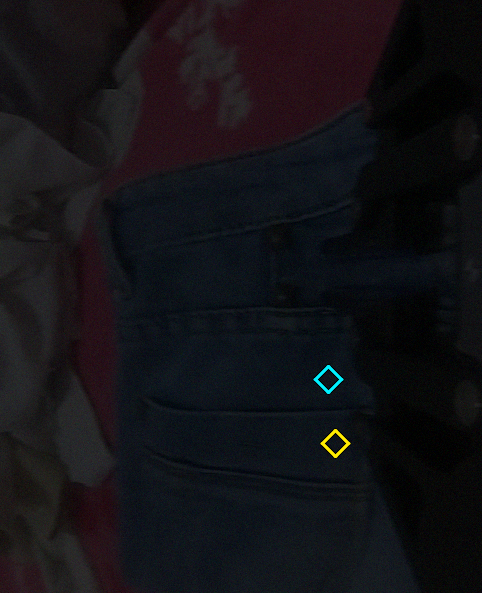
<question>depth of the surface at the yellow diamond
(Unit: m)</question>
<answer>approx. 0.149 m</answer>
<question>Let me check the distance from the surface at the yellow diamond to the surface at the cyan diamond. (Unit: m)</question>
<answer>approx. 0.024 m</answer>
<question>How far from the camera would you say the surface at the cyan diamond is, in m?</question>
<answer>approx. 0.150 m</answer>
